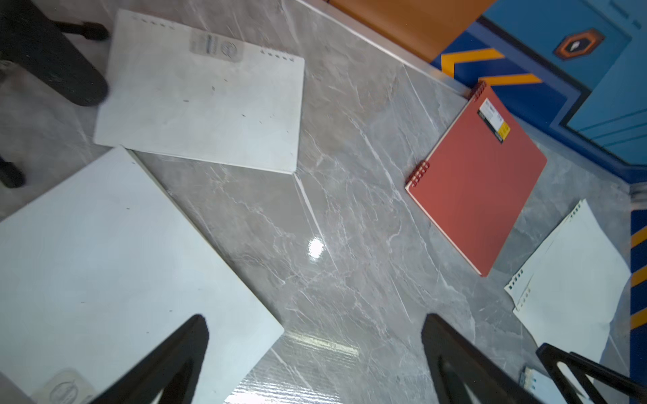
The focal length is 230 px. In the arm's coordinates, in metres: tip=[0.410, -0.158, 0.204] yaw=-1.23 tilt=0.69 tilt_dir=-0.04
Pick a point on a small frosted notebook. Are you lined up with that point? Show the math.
Small frosted notebook: pixel (203, 98)
Where the gripper would land if it went straight down: (270, 269)
Gap right in the image ≈ -0.086 m
Gap up in the image ≈ 0.191 m
Image right, in the arm's axes = (cos(yaw), sin(yaw)) = (cos(-1.23), sin(-1.23)) = (0.334, -0.942)
Image up, in the arm's axes = (-sin(yaw), cos(yaw)) = (0.942, 0.334)
Move = gap right × image right + gap up × image up = -0.086 × (0.334, -0.942) + 0.191 × (0.942, 0.334) = (0.151, 0.145) m
Target = tip + move = (0.410, -0.158) + (0.151, 0.145) = (0.561, -0.013) m
Distance to move = √(0.151² + 0.145²) = 0.209 m
Lined up (within 0.02 m)? 0.209 ≥ 0.02, so no
